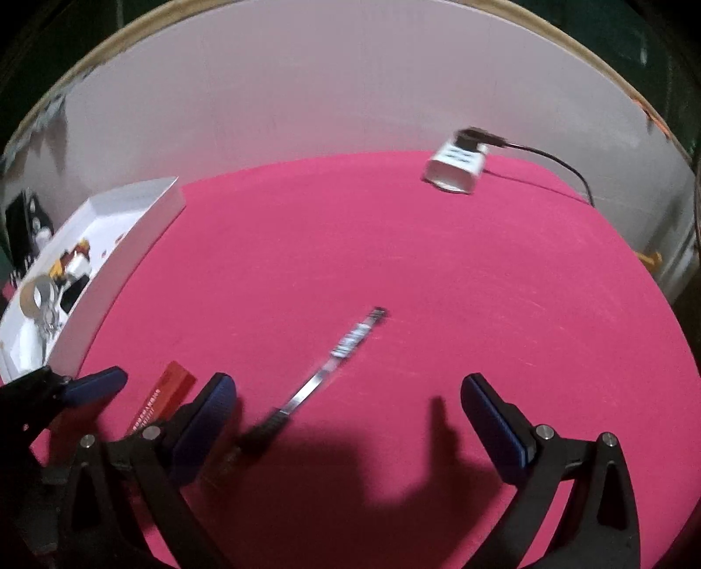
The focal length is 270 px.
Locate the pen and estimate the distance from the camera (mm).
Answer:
[324, 372], 149 mm

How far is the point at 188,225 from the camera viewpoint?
26.2 centimetres

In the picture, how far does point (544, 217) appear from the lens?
9.26 inches

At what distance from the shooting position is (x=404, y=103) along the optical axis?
29.3 cm

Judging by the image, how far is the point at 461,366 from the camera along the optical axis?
0.145 m

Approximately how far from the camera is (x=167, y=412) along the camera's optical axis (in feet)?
0.392

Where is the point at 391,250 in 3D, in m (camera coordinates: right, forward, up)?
(0.035, 0.211, 0.036)

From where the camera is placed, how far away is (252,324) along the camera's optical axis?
0.173 m

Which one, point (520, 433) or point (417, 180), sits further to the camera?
point (417, 180)

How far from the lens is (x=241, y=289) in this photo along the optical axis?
19.5 cm

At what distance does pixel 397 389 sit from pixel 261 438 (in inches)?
3.10

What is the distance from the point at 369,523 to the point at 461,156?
348mm

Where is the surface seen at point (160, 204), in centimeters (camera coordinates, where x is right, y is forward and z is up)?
(-19.7, 22.2, 9.7)

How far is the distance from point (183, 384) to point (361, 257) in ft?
0.507

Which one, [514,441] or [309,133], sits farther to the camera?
[309,133]

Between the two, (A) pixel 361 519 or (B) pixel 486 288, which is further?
(B) pixel 486 288

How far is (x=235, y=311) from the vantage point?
18.1cm

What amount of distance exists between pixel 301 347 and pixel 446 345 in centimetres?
8.8
